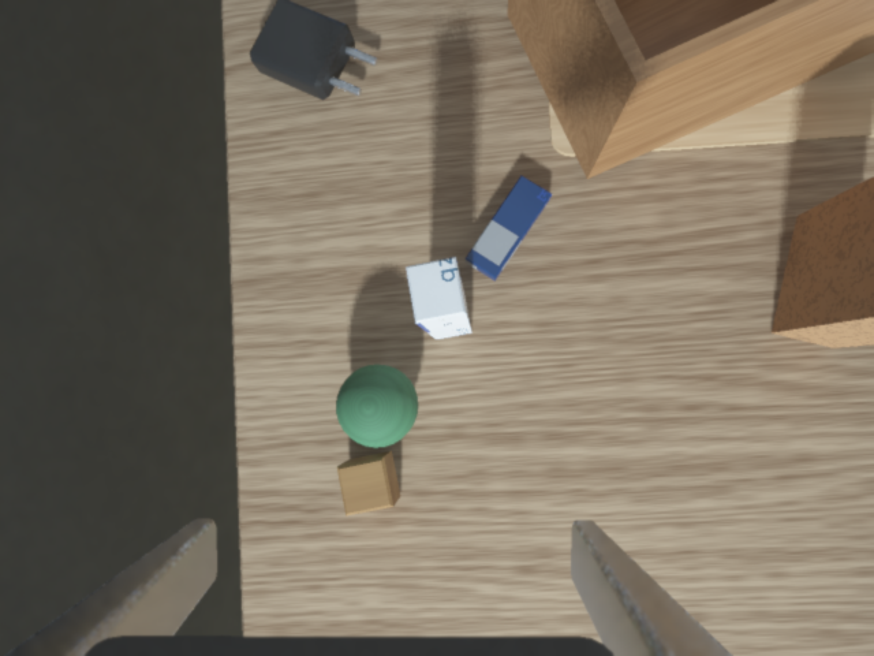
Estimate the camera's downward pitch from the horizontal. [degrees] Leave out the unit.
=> 82
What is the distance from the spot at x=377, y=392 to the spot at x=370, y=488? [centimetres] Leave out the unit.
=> 4.8
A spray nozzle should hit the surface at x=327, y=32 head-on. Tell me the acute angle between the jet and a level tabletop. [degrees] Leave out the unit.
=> 90
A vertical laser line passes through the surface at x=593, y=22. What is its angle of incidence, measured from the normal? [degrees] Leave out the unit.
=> 90
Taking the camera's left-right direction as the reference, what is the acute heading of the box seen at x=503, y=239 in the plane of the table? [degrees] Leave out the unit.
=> 56
